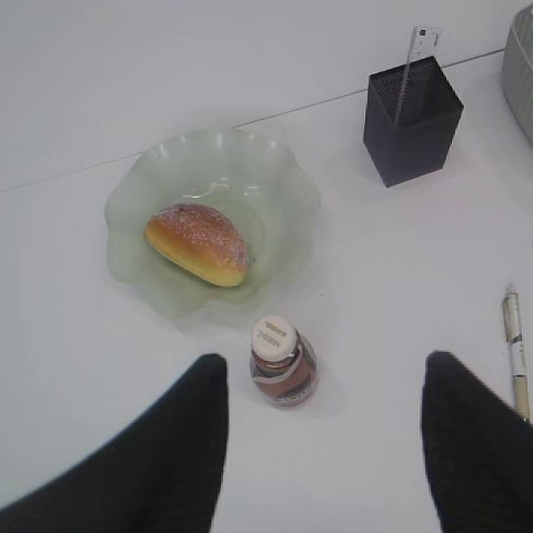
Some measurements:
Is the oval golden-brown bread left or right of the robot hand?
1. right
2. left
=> 2
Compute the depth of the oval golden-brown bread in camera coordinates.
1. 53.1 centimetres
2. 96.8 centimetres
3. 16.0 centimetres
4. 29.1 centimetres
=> 1
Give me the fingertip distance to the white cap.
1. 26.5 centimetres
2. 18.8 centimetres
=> 1
